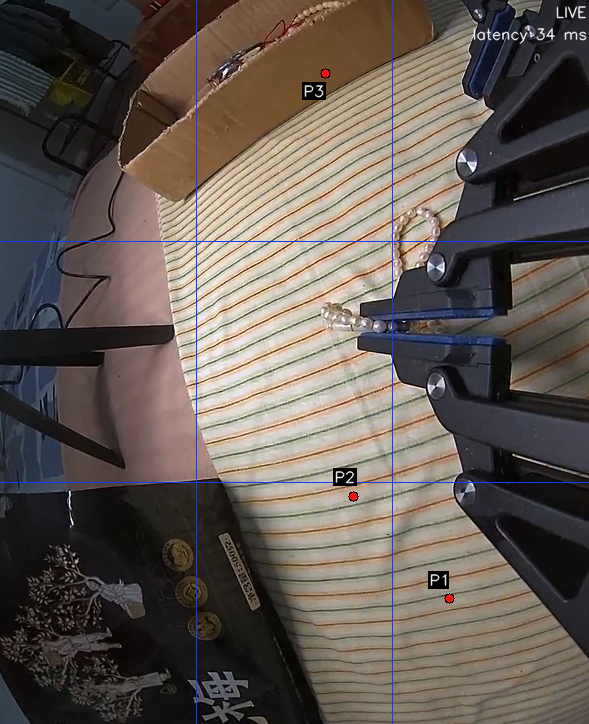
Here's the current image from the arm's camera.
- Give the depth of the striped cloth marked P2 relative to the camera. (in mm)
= 144
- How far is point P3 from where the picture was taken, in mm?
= 161
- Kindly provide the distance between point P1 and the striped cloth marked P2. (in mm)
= 69
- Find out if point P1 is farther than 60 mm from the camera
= yes
